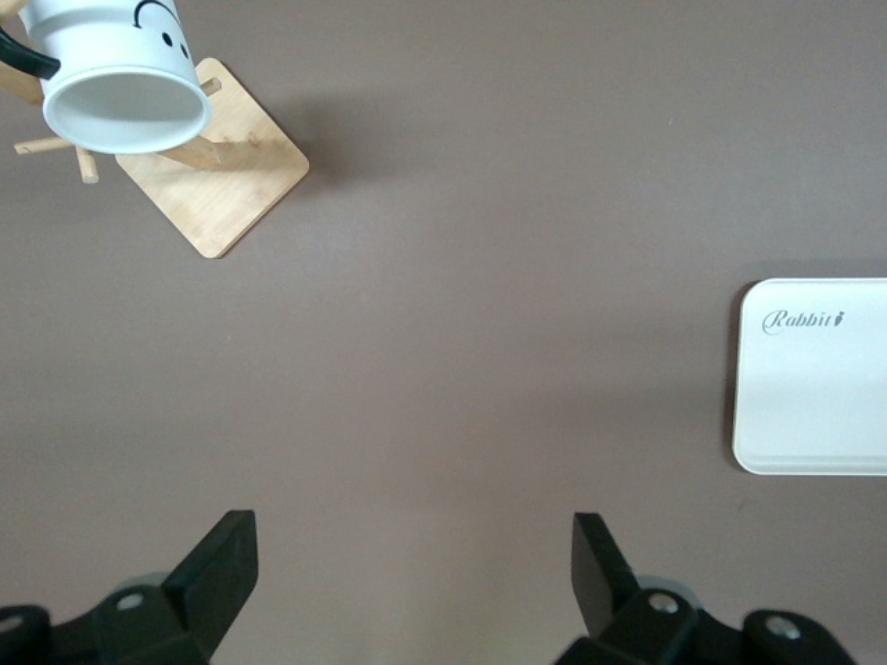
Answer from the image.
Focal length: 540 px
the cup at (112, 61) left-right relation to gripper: Left.
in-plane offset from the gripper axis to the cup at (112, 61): Left by 0.181 m, up by 0.207 m.
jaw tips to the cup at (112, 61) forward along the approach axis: 0.157 m.
